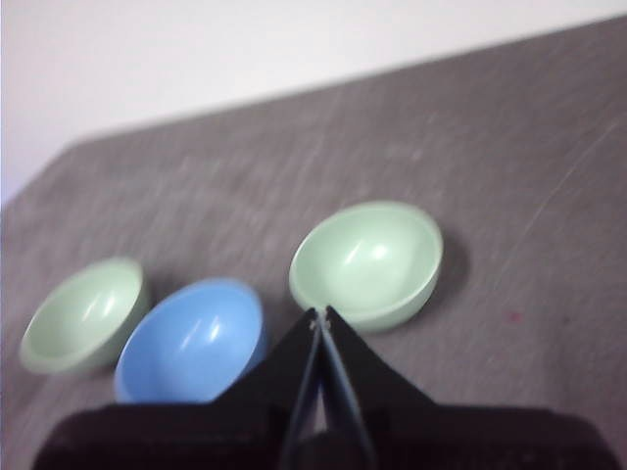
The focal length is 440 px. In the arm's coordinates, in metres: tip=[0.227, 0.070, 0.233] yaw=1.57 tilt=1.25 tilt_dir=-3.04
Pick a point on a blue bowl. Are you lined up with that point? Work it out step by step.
Blue bowl: at (190, 343)
Going straight down, the gripper lands: below the picture
Error right in the picture ≈ -0.196 m
Error up in the picture ≈ 0.178 m
Picture right, in the arm's axes = (cos(yaw), sin(yaw)) = (cos(1.57), sin(1.57)) = (0.001, 1.000)
Picture up, in the arm's axes = (-sin(yaw), cos(yaw)) = (-1.000, 0.001)
Move = error right × picture right + error up × picture up = -0.196 × (0.001, 1.000) + 0.178 × (-1.000, 0.001) = (-0.178, -0.196) m
Target = tip + move = (0.227, 0.070) + (-0.178, -0.196) = (0.049, -0.126) m
Distance to move = √((-0.178)² + (-0.196)²) = 0.265 m
Lined up (within 0.02 m)? 0.265 ≥ 0.02, so no
